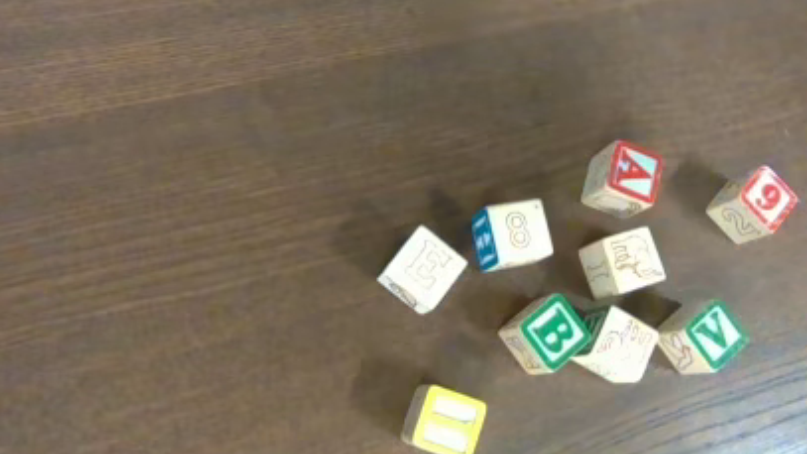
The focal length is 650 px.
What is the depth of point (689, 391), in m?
0.37
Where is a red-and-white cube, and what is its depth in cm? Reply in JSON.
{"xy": [752, 203], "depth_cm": 36.7}
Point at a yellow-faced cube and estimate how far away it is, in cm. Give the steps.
Location: (449, 415)
Edges: (408, 410), (478, 434)
Apparent span = sqrt((478 - 408)**2 + (434 - 410)**2) = 74 px
Actual span ~ 3.5 cm
Depth = focal length * actual span / apparent span = 650 * 3.5 / 74 = 30.7 cm
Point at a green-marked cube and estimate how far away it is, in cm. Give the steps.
Location: (546, 336)
Edges: (517, 358), (575, 312)
Apparent span = sqrt((575 - 517)**2 + (358 - 312)**2) = 74 px
Actual span ~ 3.8 cm
Depth = focal length * actual span / apparent span = 650 * 3.8 / 74 = 33.4 cm
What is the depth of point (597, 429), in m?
0.35
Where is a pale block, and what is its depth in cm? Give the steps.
Location: (427, 266)
Edges: (402, 298), (445, 243)
Apparent span = sqrt((445 - 402)**2 + (298 - 243)**2) = 70 px
Actual span ~ 3.4 cm
Depth = focal length * actual span / apparent span = 650 * 3.4 / 70 = 31.6 cm
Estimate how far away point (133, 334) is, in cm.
31.1
